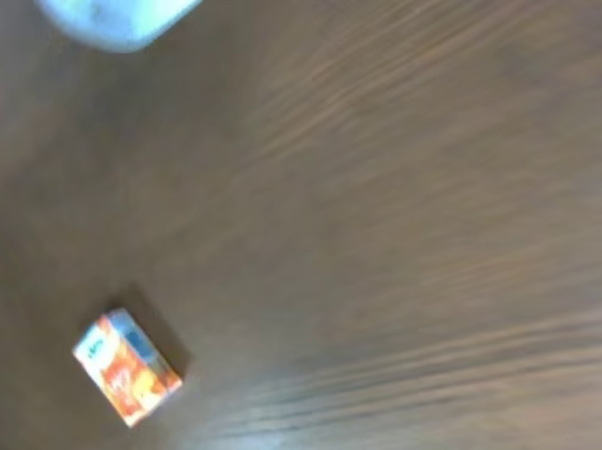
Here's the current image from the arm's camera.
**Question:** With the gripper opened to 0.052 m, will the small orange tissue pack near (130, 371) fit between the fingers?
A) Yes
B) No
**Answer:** B) No

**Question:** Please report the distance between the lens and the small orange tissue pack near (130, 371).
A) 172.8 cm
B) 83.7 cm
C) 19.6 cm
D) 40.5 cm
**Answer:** D) 40.5 cm

